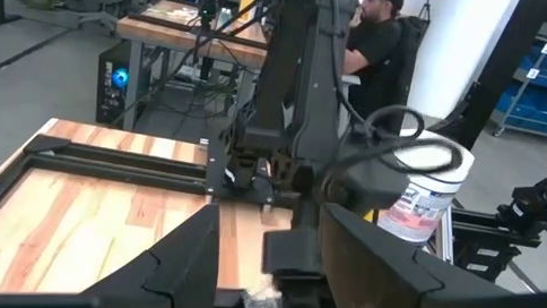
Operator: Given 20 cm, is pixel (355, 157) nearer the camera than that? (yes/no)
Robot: no
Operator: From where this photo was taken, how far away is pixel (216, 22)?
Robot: 201.6 cm
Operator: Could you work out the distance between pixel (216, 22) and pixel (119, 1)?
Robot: 266.3 cm
